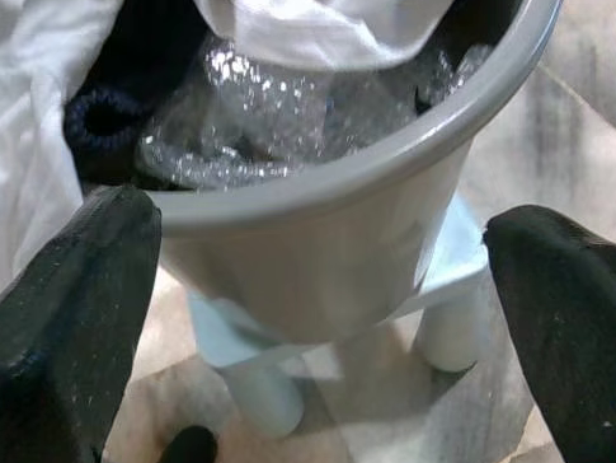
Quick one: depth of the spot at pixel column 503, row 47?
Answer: around 210 mm
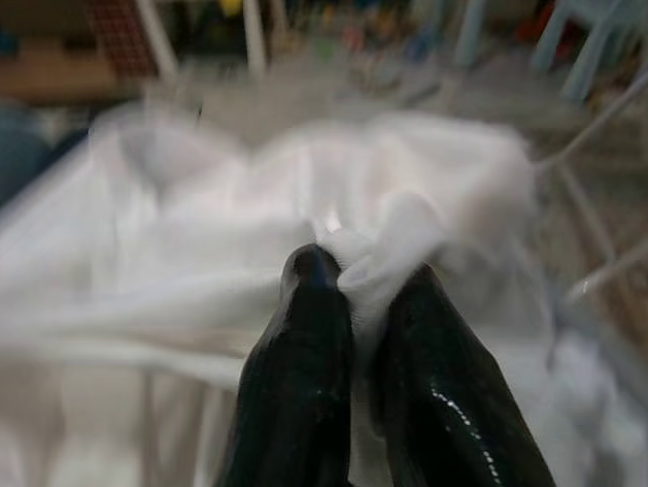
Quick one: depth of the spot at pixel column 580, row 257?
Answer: around 941 mm
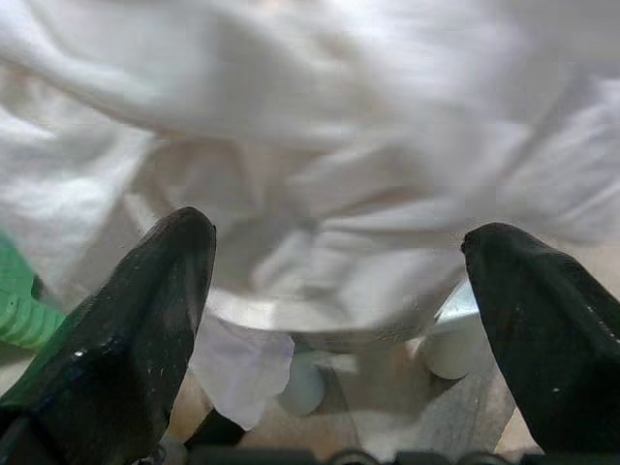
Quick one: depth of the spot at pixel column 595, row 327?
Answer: around 60 mm
